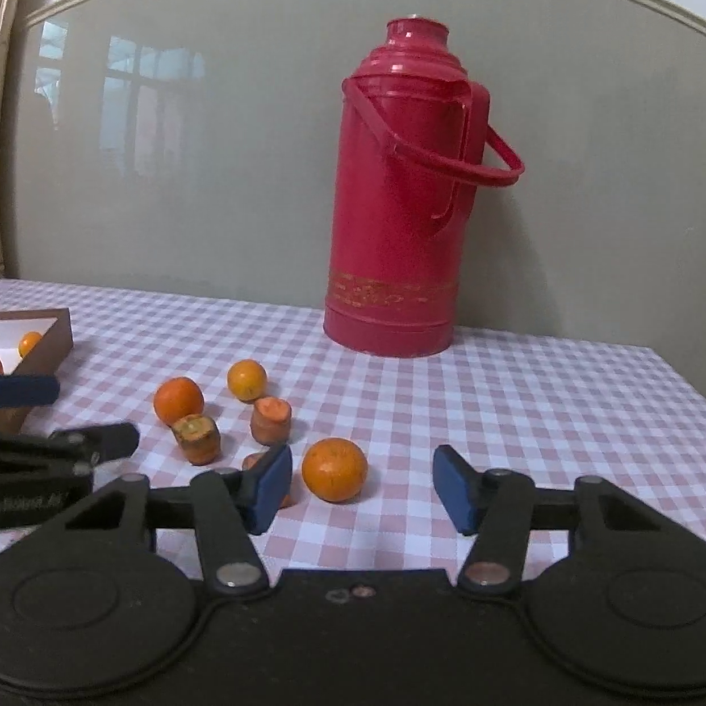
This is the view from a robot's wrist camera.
Which of the orange near 335,468 or the tall red thermos flask could a straight wire from the camera reach using the shorter length?
A) the orange
B) the tall red thermos flask

A

If a photographer sorted just the tall red thermos flask and the orange near 335,468 into near and far layers, would the tall red thermos flask go in the background or the foreground?
A) the background
B) the foreground

A

